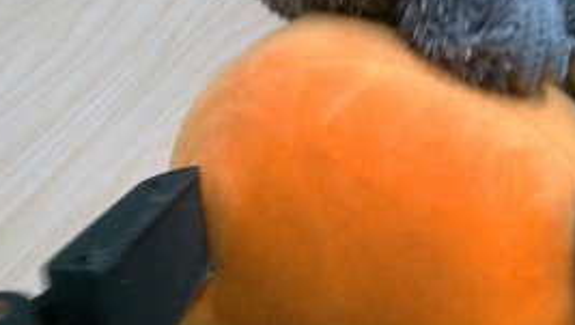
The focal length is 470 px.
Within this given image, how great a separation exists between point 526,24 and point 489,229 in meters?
0.047

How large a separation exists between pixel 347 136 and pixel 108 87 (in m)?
0.222

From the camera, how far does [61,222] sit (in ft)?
0.705

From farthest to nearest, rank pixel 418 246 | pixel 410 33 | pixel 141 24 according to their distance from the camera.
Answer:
1. pixel 141 24
2. pixel 410 33
3. pixel 418 246

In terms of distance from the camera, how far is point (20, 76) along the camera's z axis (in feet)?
0.940

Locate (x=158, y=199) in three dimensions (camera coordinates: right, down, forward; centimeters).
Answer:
(-2.1, 0.6, 8.3)

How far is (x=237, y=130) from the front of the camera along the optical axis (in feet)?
0.307

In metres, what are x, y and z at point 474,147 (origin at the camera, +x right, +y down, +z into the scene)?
(0.034, -0.003, 0.080)

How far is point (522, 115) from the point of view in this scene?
3.41 inches

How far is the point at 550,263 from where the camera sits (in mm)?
80

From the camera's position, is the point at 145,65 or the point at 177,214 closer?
the point at 177,214

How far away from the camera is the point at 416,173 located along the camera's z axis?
0.264 feet

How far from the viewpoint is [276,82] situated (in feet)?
0.300

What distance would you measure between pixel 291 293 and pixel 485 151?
0.045 meters

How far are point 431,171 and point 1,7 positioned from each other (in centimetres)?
35.1

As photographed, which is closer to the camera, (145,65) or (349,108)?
(349,108)

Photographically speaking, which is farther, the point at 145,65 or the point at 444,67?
the point at 145,65

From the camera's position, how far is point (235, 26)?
12.15 inches

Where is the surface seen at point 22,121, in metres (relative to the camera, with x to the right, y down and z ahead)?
(-0.134, -0.021, 0.260)

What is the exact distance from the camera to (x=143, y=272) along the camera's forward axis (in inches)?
2.86

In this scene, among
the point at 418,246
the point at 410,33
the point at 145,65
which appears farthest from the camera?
the point at 145,65
